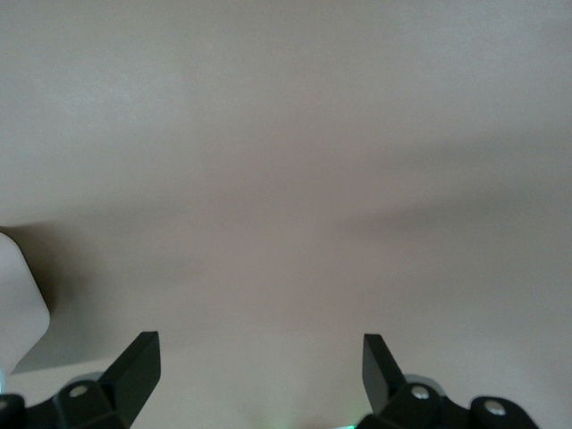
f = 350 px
Measured from the camera, the point at (x=104, y=17) is 434 mm away.
Measured from the camera, the point at (x=506, y=353) is 584 mm away.
Measured from the camera, the point at (x=182, y=237) is 524 mm away.
Measured from the camera, the point at (x=344, y=338) is 577 mm away.
Measured from the camera, the point at (x=395, y=339) is 577 mm away.
